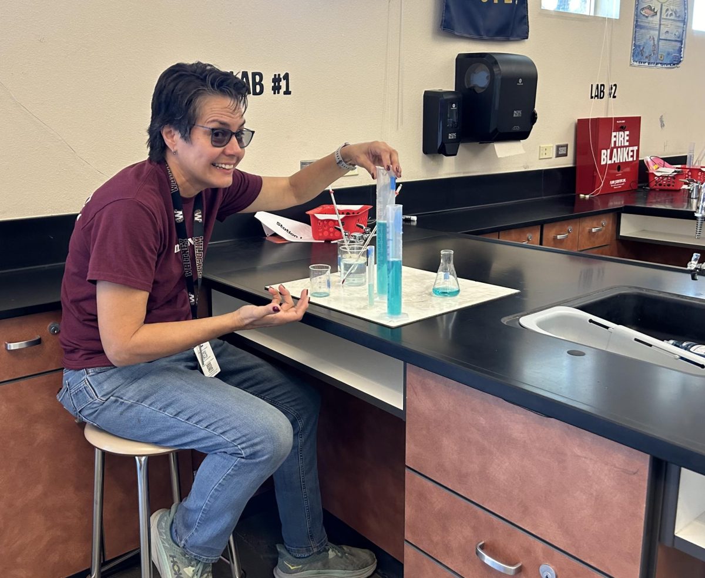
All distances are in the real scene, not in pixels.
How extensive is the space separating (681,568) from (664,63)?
391cm

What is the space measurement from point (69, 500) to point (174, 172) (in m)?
0.97

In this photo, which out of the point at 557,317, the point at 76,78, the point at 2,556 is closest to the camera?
the point at 557,317

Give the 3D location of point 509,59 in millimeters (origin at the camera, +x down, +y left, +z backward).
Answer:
(-1048, -714, -3107)

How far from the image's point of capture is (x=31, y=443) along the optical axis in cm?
180

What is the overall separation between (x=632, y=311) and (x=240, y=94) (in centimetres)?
111

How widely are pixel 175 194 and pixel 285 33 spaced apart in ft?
4.01

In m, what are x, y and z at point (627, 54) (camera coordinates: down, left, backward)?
(-1.37, -1.61, -3.99)

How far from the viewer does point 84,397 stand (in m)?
1.60

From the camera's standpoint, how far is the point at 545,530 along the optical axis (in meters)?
1.16

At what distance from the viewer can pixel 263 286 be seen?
6.01ft

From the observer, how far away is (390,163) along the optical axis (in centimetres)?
188

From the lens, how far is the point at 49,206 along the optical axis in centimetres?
216

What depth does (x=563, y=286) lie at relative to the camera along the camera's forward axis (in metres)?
1.74

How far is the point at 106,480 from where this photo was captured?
1937 millimetres

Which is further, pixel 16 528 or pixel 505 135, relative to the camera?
pixel 505 135

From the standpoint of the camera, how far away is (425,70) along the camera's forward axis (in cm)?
306

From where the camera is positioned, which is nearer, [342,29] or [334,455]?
[334,455]

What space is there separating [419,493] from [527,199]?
8.33 feet

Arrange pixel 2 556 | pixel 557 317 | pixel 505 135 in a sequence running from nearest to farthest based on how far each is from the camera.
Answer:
1. pixel 557 317
2. pixel 2 556
3. pixel 505 135

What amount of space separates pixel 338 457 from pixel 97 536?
733 mm

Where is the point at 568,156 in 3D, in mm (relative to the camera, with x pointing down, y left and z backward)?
(-749, -1221, -3840)
